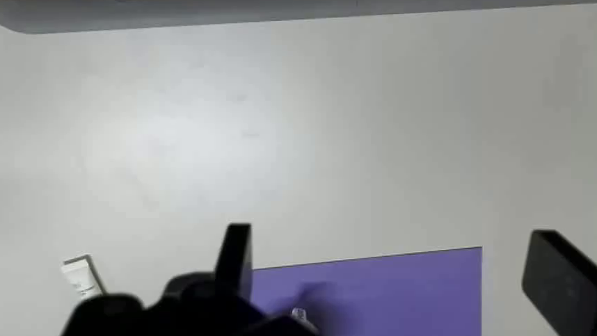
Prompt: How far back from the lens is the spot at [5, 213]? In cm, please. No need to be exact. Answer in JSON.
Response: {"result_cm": 57}

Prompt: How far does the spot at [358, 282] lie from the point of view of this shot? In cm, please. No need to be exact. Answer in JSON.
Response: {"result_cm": 61}

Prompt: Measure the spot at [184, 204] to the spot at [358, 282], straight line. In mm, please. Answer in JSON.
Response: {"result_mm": 226}

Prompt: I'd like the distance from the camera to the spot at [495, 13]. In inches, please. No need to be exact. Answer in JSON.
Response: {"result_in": 19}

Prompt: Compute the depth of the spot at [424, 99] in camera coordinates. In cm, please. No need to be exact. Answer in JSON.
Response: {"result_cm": 53}

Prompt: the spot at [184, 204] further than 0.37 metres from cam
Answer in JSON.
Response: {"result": true}

